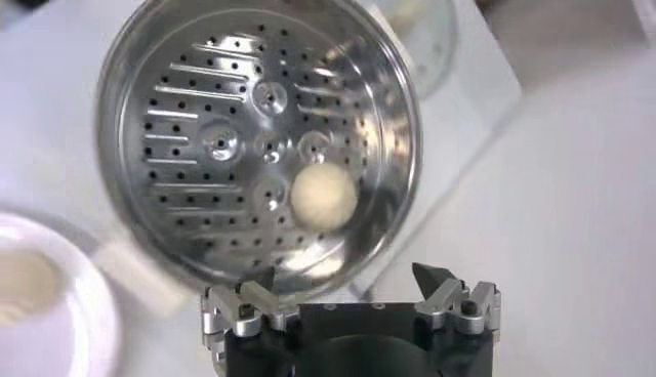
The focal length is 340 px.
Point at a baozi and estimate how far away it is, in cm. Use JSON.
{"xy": [324, 195], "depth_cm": 35.8}
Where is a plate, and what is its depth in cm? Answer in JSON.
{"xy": [62, 317], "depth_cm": 40.9}
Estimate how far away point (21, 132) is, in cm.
39.6
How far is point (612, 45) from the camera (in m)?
0.66
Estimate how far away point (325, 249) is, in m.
0.38
